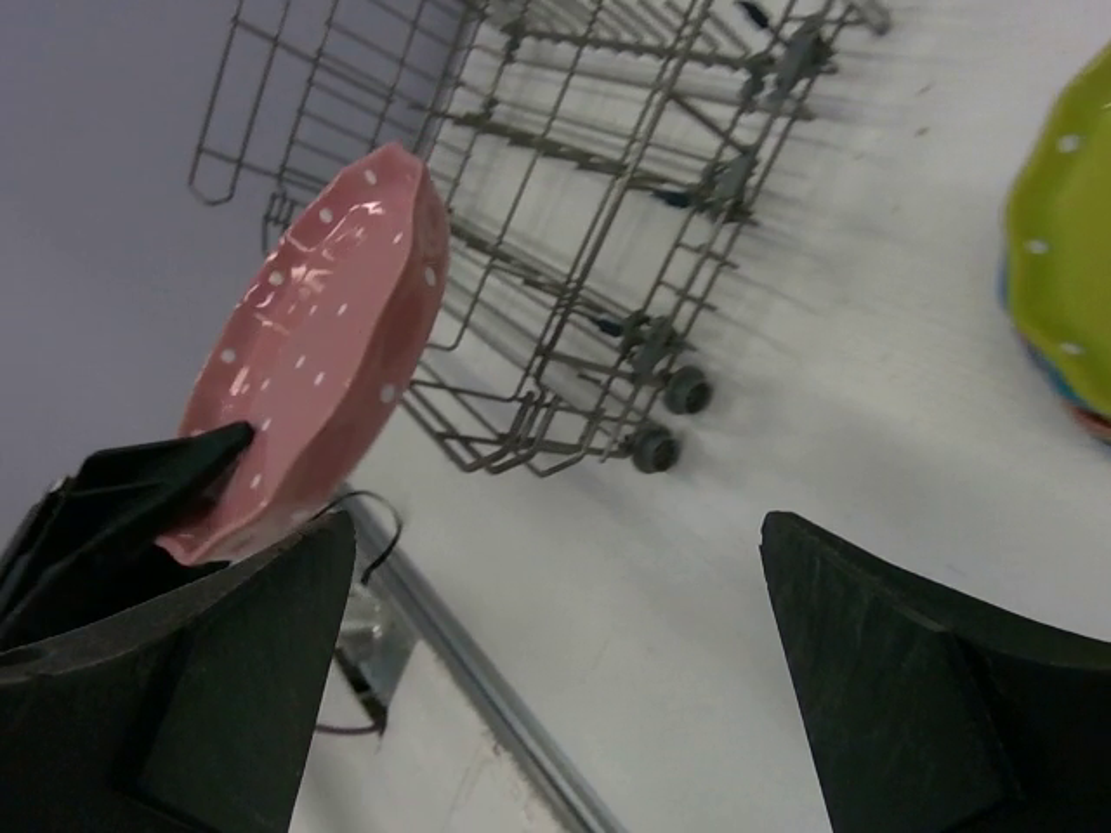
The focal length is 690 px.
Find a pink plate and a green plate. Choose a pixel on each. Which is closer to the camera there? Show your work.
Pink plate: at (315, 356), depth ≈ 28.5 cm
Green plate: at (1059, 207), depth ≈ 32.3 cm
Comparison: 28.5 < 32.3
Answer: pink plate
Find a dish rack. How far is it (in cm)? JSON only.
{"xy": [530, 365], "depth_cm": 56.8}
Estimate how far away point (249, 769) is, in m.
0.10
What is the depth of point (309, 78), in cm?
68.4
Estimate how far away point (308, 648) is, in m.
0.12
